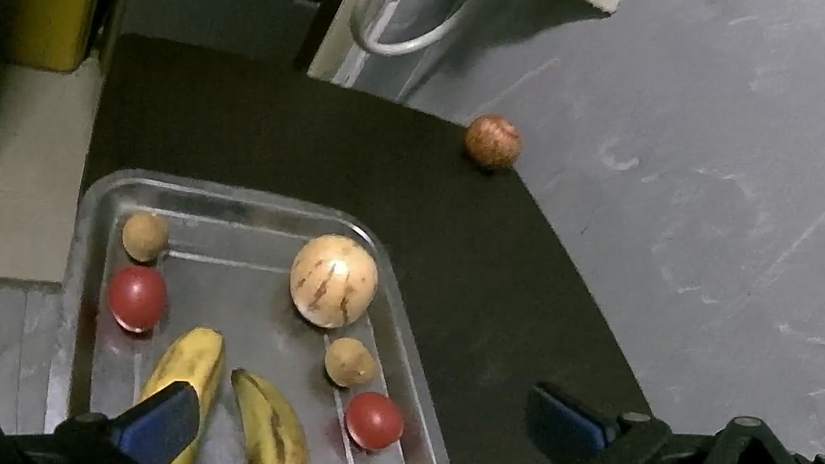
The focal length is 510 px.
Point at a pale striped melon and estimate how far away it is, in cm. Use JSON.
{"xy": [332, 278], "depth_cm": 28.9}
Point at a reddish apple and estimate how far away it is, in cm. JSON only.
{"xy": [492, 141], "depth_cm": 54.6}
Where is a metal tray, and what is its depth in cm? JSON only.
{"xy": [218, 196], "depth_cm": 32.7}
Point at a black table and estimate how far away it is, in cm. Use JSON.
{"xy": [496, 302], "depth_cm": 42.3}
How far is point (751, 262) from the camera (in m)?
0.367
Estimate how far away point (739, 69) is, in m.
0.374
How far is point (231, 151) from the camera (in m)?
0.390
